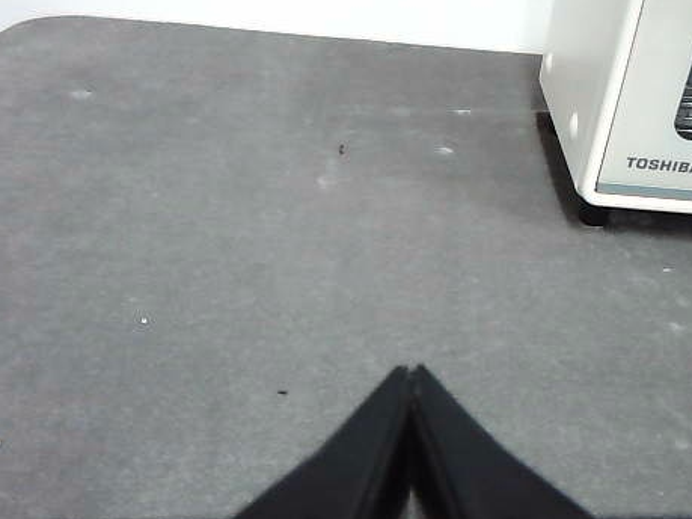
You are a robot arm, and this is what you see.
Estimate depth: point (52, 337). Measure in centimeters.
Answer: Close to 31.4 centimeters.
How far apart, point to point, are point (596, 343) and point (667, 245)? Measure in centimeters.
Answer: About 11.2 centimeters.
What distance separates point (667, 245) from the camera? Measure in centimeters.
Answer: Depth: 39.0 centimeters.
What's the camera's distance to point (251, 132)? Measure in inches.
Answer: About 19.7 inches.
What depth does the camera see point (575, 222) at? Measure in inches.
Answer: About 16.1 inches.
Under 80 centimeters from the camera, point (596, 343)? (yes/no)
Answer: yes
